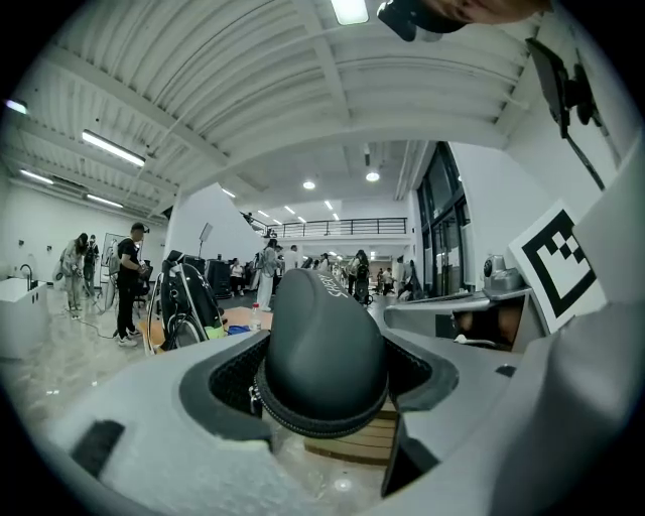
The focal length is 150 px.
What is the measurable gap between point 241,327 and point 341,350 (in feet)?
3.499

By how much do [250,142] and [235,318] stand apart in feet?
7.430

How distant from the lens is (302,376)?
0.064 meters

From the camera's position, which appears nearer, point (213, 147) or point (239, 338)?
point (239, 338)

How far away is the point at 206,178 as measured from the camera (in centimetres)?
211.8

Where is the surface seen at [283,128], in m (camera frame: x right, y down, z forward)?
(-0.490, -1.633, 1.576)

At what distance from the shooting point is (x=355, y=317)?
3.59 inches

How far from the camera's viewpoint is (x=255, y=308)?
0.748 m

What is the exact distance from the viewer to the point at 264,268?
2.959 metres

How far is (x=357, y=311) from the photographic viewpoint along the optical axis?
9.5cm

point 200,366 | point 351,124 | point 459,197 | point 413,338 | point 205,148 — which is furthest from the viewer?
point 459,197

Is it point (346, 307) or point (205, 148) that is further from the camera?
point (205, 148)

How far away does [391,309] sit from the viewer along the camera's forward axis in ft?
0.469

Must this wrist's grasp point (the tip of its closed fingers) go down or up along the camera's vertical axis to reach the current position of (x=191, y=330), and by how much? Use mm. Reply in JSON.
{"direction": "down", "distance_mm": 237}

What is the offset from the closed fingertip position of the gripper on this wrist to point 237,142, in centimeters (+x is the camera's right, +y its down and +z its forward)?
(-122.9, -169.4, 161.4)

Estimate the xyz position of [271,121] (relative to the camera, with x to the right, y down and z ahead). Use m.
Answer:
(-0.619, -1.657, 1.454)

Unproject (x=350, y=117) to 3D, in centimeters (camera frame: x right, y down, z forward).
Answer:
(31.5, -155.8, 134.0)

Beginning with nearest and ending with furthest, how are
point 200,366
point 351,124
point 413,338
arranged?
point 200,366 → point 413,338 → point 351,124

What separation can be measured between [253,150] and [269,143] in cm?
28.0

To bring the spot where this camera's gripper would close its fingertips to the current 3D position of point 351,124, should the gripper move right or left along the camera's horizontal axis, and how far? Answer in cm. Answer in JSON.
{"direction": "right", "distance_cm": 31.2}

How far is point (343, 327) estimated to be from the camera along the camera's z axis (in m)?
0.084

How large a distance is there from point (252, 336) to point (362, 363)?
0.225 feet

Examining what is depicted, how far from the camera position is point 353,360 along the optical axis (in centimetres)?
7.1

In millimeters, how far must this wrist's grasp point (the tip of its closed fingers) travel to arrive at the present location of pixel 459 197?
3983

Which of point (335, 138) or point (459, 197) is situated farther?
point (459, 197)

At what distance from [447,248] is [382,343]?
4590 mm

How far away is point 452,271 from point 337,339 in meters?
4.374
